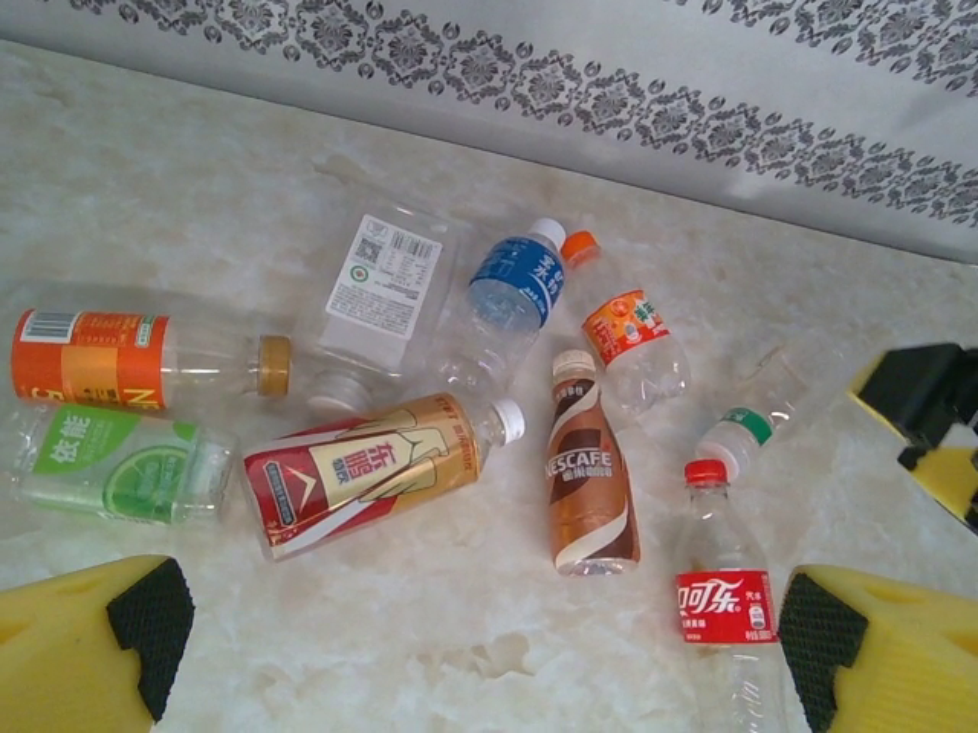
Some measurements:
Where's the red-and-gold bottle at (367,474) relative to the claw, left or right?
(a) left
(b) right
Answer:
a
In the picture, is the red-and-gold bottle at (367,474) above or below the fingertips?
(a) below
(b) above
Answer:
b
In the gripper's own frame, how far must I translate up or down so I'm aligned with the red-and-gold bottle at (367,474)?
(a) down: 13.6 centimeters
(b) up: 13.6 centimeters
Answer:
a
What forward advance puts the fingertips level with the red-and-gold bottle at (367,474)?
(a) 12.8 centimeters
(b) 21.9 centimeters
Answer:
b
